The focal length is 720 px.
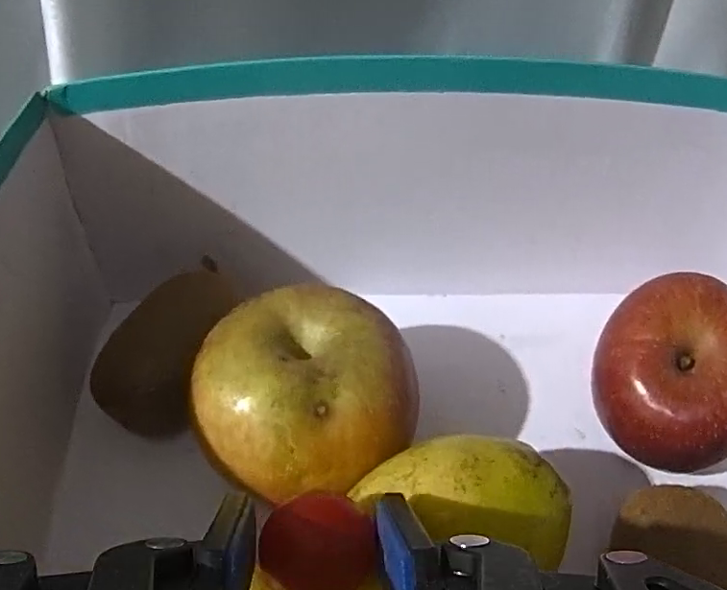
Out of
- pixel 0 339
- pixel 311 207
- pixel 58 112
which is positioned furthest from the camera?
pixel 311 207

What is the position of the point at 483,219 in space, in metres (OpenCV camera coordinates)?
(0.045, -0.029, 0.268)

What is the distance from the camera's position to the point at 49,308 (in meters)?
0.23

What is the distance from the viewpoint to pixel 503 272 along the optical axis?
288mm

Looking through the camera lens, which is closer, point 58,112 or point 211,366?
point 211,366

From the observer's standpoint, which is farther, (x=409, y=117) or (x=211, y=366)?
(x=409, y=117)

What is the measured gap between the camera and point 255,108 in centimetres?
23.2

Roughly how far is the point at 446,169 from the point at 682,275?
90 millimetres

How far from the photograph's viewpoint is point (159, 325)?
24.1cm

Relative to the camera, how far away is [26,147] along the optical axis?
0.701 ft

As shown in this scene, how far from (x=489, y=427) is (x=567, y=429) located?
2.9 cm

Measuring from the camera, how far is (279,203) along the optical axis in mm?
262

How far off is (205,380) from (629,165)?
167mm

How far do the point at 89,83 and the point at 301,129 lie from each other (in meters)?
0.07

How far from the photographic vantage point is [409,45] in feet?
1.21

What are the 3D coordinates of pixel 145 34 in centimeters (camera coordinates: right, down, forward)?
(-9.7, -12.0, 30.3)

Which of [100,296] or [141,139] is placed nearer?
[141,139]

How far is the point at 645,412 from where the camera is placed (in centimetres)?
21.3

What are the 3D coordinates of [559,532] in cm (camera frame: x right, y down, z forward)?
(5.2, 6.1, 17.5)

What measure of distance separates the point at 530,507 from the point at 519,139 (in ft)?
0.42

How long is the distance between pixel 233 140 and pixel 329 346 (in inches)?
3.29

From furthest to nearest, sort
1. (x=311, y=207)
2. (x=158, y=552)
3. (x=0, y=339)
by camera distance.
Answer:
1. (x=311, y=207)
2. (x=0, y=339)
3. (x=158, y=552)

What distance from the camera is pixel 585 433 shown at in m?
0.25
